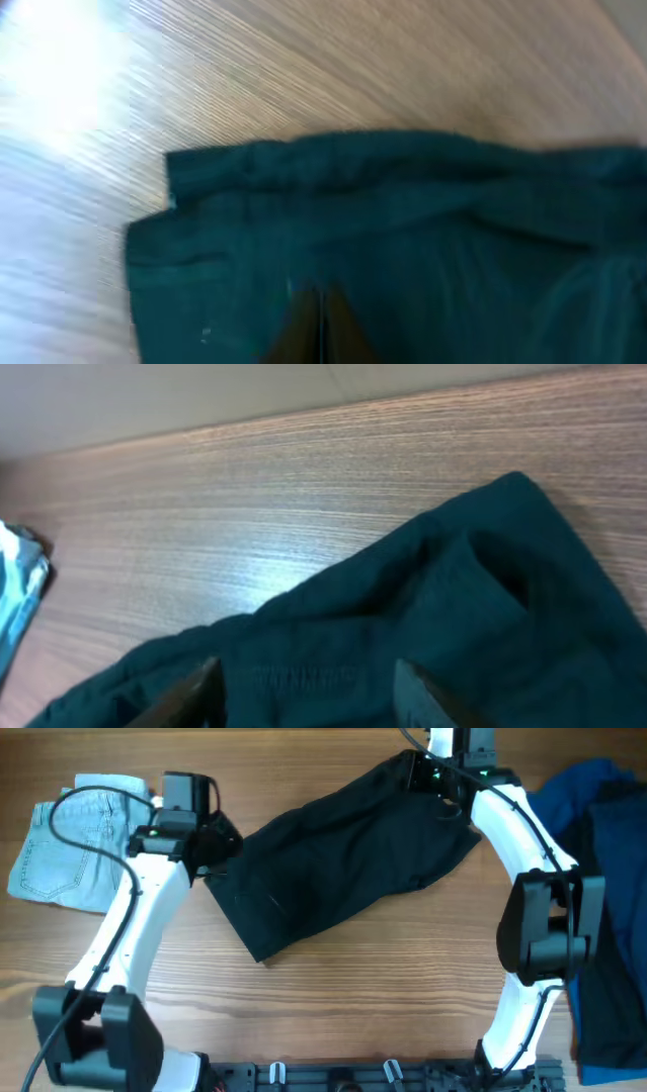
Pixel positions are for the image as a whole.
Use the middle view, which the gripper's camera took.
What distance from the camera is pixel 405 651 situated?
7.28 inches

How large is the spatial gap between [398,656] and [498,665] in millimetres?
49

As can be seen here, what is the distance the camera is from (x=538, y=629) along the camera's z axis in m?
0.173

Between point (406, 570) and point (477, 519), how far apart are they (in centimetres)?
4.8

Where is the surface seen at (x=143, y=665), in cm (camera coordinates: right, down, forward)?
(-14.9, 9.9, 28.5)

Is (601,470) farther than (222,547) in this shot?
No

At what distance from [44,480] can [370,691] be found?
597mm

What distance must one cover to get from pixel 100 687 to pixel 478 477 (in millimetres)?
346

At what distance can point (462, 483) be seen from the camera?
0.230 meters

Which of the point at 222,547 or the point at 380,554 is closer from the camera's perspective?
the point at 380,554

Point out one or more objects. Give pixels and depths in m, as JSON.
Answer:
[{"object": "fabric", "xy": [463, 602], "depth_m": 0.178}]

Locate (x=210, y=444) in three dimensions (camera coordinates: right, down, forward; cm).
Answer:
(-11.8, -10.6, 36.4)

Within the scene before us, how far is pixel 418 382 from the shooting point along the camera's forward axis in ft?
0.846

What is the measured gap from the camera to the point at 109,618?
355mm

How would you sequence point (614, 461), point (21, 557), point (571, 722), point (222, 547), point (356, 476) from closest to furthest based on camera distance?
point (571, 722) < point (614, 461) < point (356, 476) < point (222, 547) < point (21, 557)

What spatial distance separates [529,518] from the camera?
0.184 metres

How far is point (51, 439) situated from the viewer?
50.6 centimetres

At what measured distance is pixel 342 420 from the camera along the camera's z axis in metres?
0.291
